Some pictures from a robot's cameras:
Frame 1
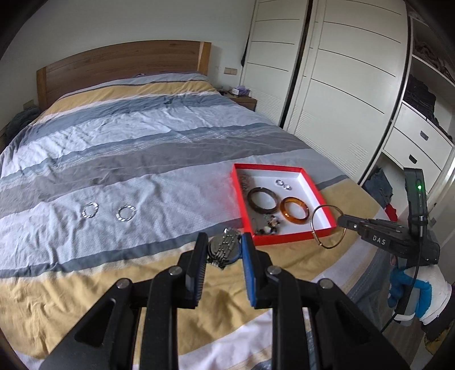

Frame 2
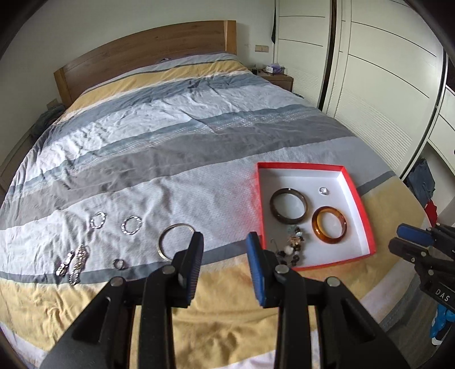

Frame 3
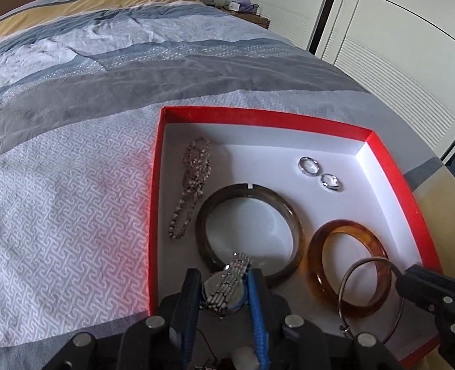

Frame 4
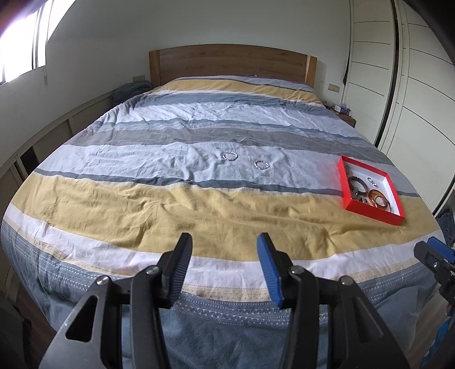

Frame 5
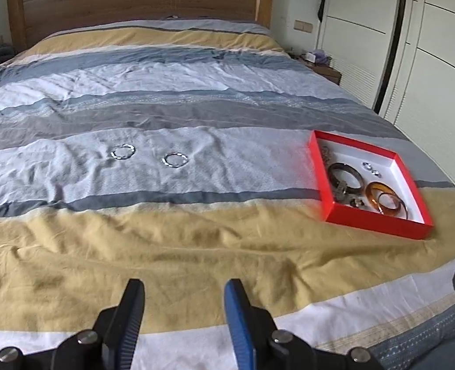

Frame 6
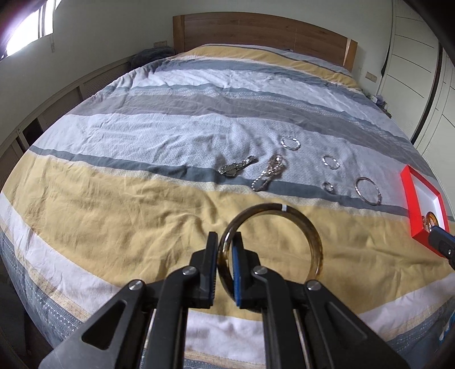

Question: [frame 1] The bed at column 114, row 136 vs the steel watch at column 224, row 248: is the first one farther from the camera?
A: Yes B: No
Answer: A

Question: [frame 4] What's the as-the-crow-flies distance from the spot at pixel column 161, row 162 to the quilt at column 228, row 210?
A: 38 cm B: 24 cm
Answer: B

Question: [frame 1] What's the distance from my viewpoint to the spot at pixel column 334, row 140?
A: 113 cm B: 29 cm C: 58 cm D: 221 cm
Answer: A

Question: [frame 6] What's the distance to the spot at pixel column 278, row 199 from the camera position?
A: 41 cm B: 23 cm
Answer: B

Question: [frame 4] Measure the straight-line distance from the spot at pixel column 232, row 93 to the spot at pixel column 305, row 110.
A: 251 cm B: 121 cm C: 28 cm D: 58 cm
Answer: D

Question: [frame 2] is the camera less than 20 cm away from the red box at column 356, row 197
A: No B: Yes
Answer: A

